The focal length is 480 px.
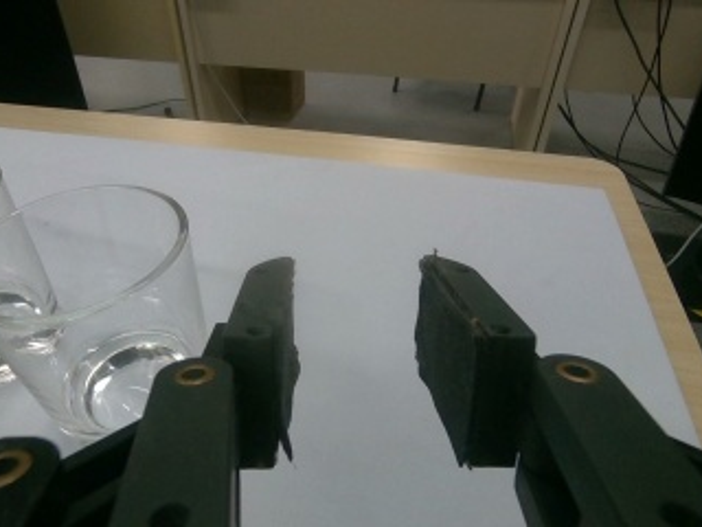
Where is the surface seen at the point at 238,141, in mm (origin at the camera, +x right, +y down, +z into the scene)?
(-108, -116, 446)

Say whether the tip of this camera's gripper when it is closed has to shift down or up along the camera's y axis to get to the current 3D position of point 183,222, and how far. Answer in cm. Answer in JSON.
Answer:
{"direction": "up", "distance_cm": 2.1}

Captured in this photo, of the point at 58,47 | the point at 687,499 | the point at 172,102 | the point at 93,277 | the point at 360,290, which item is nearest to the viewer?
the point at 687,499

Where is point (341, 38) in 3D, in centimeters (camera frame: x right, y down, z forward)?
(-3.4, -70.9, 150.2)

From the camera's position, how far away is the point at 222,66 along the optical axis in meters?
1.811

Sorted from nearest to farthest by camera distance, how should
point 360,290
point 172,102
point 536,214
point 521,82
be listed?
point 360,290 → point 536,214 → point 521,82 → point 172,102

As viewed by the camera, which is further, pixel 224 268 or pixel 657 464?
pixel 224 268

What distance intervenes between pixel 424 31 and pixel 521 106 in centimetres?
61.5

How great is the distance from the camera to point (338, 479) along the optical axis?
178 millimetres

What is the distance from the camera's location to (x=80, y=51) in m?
1.720

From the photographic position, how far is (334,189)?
1.113ft

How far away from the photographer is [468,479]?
7.13 inches

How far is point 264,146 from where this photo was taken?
1.436 ft

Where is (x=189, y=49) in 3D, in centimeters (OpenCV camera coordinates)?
(-55.8, -73.9, 160.3)

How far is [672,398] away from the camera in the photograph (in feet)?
0.697

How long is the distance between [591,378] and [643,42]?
5.171ft

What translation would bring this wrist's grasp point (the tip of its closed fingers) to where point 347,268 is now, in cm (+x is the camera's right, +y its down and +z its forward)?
(-0.2, -0.4, 16.0)

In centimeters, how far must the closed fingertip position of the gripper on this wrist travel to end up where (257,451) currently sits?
4.5

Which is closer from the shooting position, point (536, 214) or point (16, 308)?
point (16, 308)

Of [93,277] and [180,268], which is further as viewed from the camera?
[93,277]

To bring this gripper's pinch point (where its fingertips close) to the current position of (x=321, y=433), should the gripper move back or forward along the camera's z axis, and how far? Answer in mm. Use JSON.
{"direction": "forward", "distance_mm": 80}

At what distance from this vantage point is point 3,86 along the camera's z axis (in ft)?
4.399

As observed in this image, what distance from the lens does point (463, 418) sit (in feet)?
0.260

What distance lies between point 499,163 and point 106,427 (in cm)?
36.1

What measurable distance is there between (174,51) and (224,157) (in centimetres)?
152.1

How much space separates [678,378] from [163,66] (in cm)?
291.2
